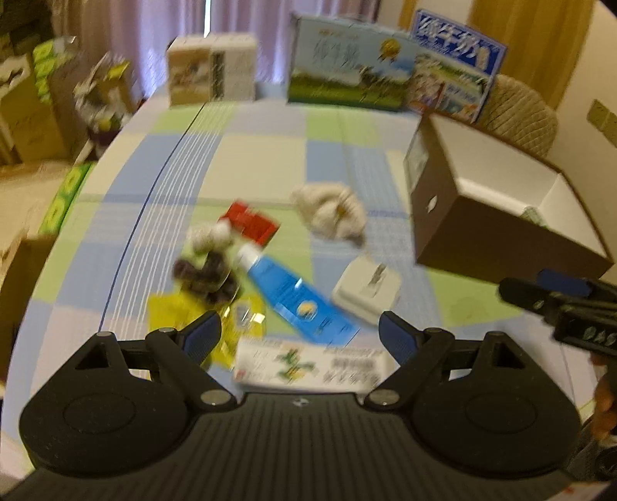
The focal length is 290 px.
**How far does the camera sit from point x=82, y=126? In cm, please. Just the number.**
87.9

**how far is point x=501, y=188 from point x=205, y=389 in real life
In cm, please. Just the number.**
61.6

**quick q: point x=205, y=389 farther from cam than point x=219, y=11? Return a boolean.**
False

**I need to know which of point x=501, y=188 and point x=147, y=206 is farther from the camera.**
point x=501, y=188

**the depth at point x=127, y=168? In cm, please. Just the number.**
38.7

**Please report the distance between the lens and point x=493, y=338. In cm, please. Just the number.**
8.1

